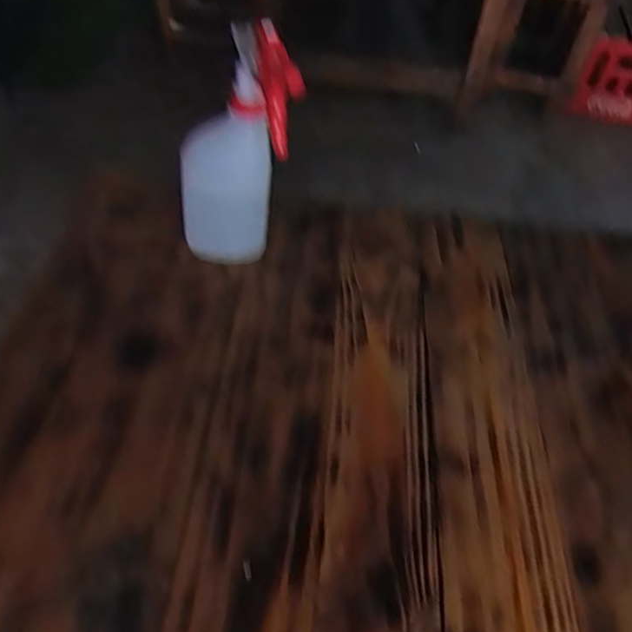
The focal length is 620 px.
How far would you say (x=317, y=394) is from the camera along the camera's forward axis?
1.735ft

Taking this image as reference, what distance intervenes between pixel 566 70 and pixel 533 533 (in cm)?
205.3

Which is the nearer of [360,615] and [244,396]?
[360,615]

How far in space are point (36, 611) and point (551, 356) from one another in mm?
463

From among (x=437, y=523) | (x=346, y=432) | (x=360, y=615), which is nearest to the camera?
(x=360, y=615)

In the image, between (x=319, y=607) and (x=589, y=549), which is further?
(x=589, y=549)

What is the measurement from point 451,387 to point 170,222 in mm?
328

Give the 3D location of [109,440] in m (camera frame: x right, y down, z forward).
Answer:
(-0.158, 0.096, 0.477)

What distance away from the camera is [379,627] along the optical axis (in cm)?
40.6

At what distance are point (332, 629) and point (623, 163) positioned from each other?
207.5 centimetres

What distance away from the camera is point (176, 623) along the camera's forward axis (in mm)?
400

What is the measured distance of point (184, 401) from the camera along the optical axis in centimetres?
50.0

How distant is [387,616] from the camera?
1.344 ft

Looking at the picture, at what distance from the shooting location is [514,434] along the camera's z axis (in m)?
0.511

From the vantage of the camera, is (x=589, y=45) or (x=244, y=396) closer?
(x=244, y=396)

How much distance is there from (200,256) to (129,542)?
31.2 cm

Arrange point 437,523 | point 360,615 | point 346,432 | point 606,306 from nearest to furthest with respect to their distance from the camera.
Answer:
1. point 360,615
2. point 437,523
3. point 346,432
4. point 606,306

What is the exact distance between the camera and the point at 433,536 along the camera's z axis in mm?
447

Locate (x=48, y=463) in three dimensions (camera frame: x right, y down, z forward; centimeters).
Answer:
(-19.7, 10.8, 45.7)

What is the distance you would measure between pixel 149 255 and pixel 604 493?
457 millimetres

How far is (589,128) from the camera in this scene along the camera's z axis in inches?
80.86

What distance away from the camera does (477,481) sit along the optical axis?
1.572 feet

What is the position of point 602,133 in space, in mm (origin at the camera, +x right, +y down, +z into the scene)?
(945, -602, 2052)
